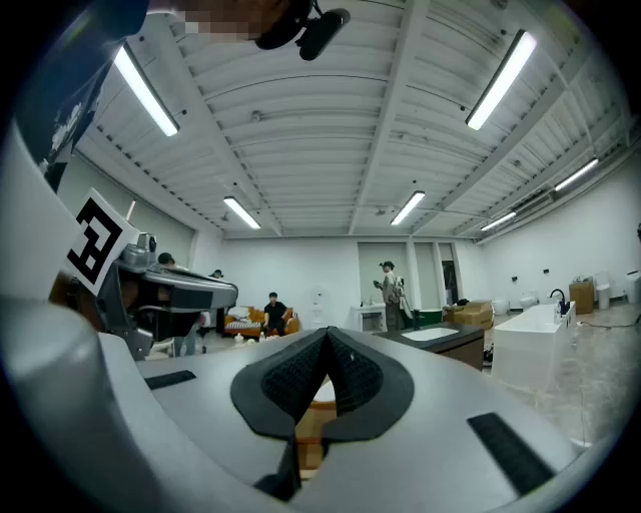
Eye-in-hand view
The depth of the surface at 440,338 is 2.7 ft.
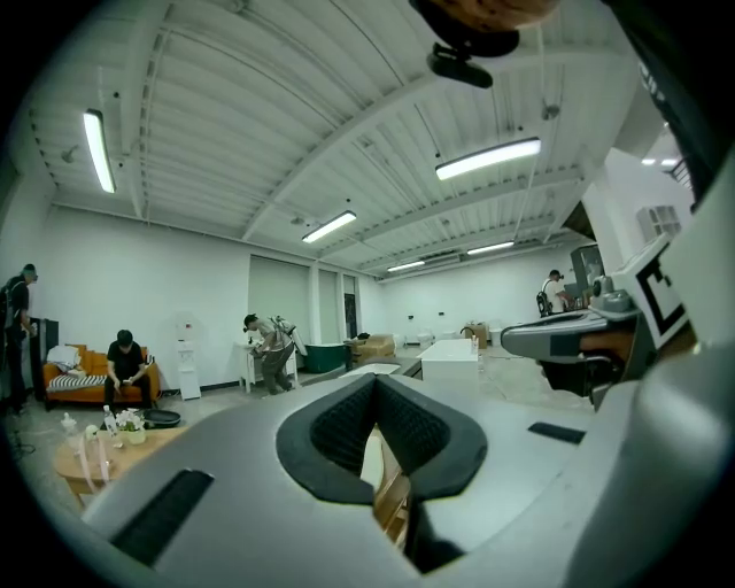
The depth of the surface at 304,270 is 13.4 ft.
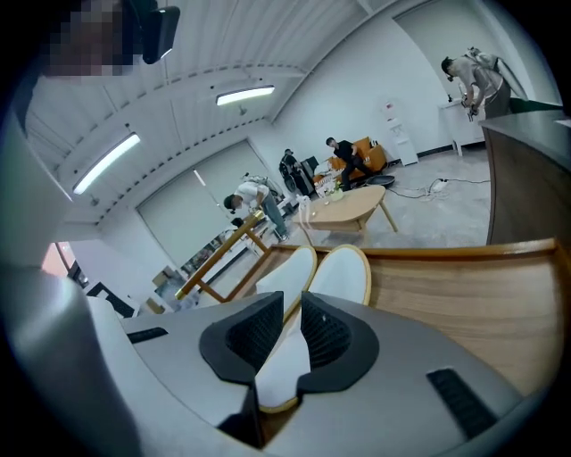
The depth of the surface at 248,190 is 6.9 ft.
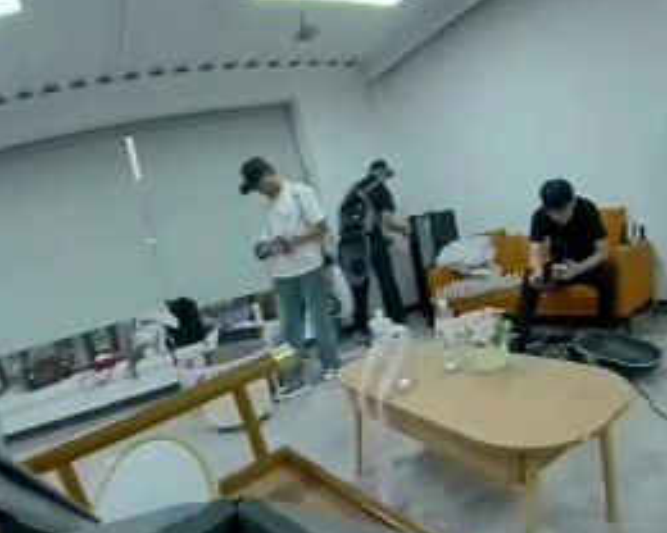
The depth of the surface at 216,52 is 10.3 ft.
